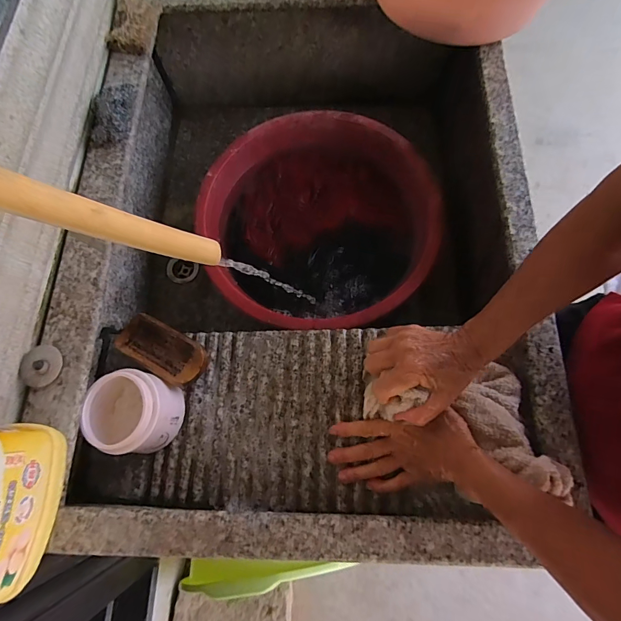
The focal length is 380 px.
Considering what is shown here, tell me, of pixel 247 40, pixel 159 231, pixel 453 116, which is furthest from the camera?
pixel 453 116

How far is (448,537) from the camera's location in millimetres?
369

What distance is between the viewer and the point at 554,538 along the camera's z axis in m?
0.300

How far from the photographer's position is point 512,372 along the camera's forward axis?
16.71 inches

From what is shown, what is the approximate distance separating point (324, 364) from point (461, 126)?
1.877 feet

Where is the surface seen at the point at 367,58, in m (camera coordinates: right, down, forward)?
(0.104, -0.460, 0.677)

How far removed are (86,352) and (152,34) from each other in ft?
1.585

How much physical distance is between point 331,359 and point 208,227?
29.5 centimetres

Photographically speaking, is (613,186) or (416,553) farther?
(416,553)

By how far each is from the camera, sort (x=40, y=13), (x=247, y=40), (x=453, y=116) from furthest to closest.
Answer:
1. (x=453, y=116)
2. (x=247, y=40)
3. (x=40, y=13)

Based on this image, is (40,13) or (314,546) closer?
(314,546)

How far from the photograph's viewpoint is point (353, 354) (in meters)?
0.481

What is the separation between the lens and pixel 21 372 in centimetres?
41.7

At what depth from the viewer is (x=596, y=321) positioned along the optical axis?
42.1 cm

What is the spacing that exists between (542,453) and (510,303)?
16.3 centimetres

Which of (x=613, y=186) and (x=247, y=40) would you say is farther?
(x=247, y=40)

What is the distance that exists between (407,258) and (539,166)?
1.065 m

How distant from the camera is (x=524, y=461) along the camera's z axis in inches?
14.40

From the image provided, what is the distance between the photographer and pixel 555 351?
416 mm

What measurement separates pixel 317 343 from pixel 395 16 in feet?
1.567

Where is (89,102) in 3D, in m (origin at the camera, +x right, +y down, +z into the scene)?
(-0.306, -0.289, 0.510)

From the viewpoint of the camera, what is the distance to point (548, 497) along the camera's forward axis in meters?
0.326

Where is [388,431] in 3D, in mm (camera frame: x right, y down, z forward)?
(86, 133, 419)
